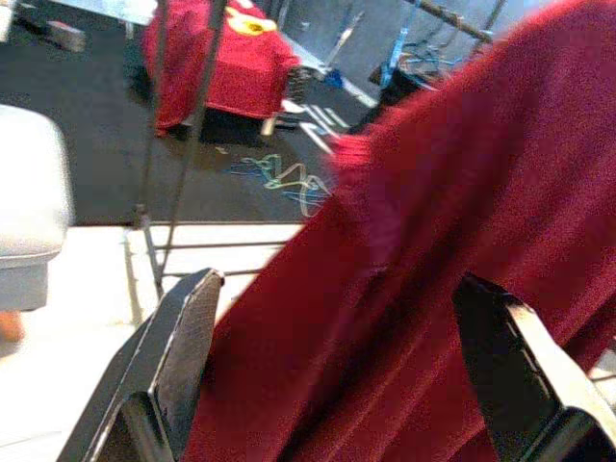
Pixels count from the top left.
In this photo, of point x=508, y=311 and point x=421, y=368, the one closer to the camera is point x=508, y=311.
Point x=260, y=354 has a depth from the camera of 9.5 cm.
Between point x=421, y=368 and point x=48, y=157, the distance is 102.7 cm.
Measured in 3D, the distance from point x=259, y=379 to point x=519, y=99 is 8.7 cm.
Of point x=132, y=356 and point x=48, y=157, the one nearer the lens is point x=132, y=356.
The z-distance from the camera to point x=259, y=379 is 9.2 cm.
